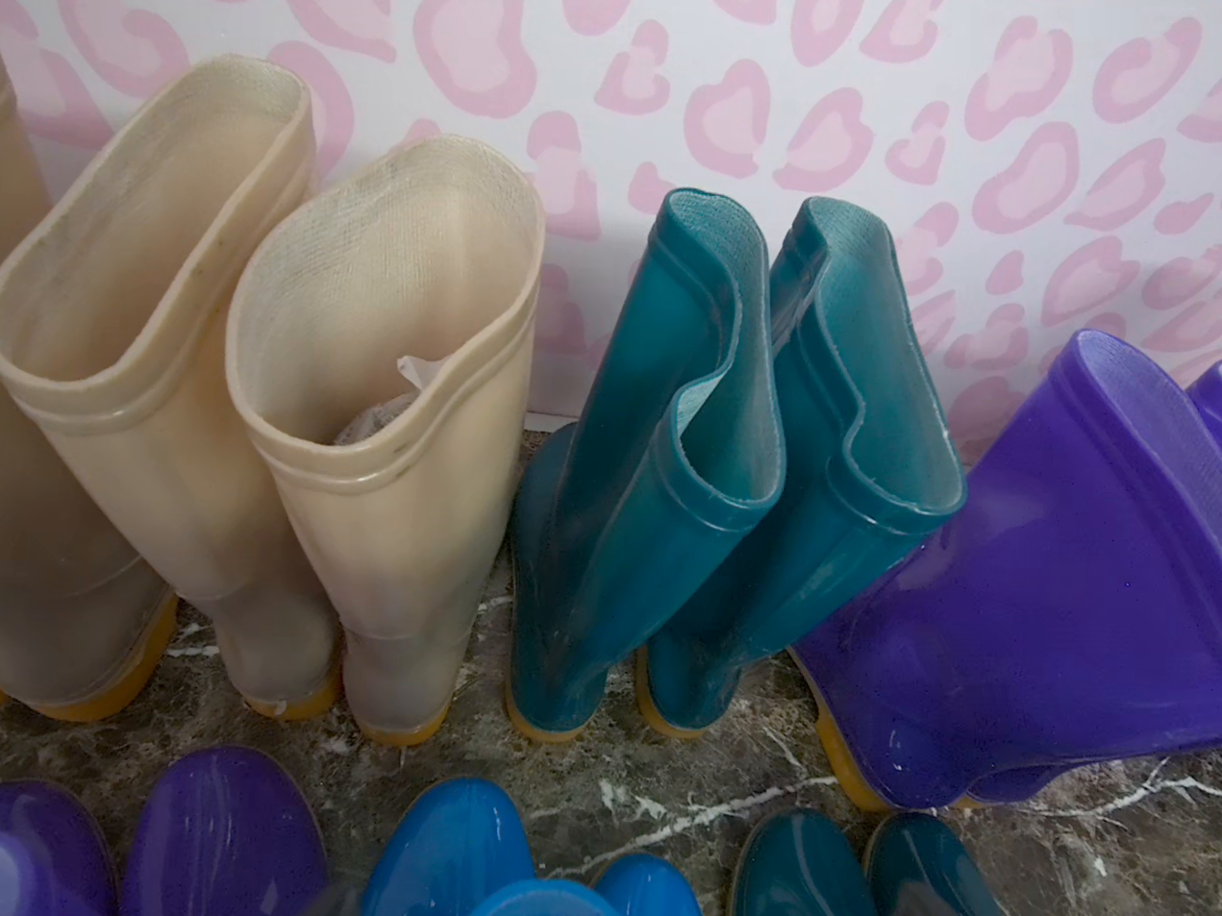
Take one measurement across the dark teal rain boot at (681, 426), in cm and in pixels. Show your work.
Real size ≈ 27.4 cm
Edge pixels: (525, 733), (766, 260)
Size in the image = sqrt((766 - 525)^2 + (733 - 260)^2) = 531 px
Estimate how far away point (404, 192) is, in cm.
24.3
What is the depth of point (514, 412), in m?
0.241
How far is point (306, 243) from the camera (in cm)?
20.7
